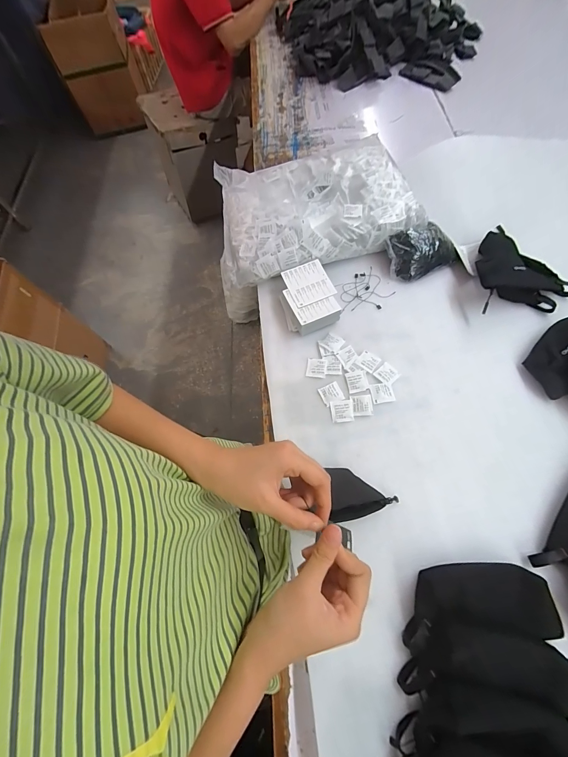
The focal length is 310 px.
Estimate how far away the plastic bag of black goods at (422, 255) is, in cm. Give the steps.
Edges: (390, 270), (452, 243)
Physical span ≈ 15.1 cm
Apparent span = √((452 − 390)² + (270 − 243)²) = 68 px
Distance from the camera = focal length × physical span ÷ apparent span = 310 × 15.1 ÷ 68 = 68.8 cm
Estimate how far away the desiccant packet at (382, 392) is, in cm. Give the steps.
Edges: (371, 395), (393, 391)
Physical span ≈ 4.4 cm
Apparent span = √((393 − 371)² + (395 − 391)²) = 22 px
Distance from the camera = focal length × physical span ÷ apparent span = 310 × 4.4 ÷ 22 = 62.0 cm
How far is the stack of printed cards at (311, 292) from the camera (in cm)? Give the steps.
Edges: (295, 267), (318, 329)
Physical span ≈ 14.4 cm
Apparent span = √((318 − 295)² + (329 − 267)²) = 66 px
Distance from the camera = focal length × physical span ÷ apparent span = 310 × 14.4 ÷ 66 = 67.6 cm
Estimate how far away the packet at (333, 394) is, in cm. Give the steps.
Edges: (320, 398), (340, 389)
Physical span ≈ 4.3 cm
Apparent span = √((340 − 320)² + (398 − 389)²) = 22 px
Distance from the camera = focal length × physical span ÷ apparent span = 310 × 4.3 ÷ 22 = 60.6 cm
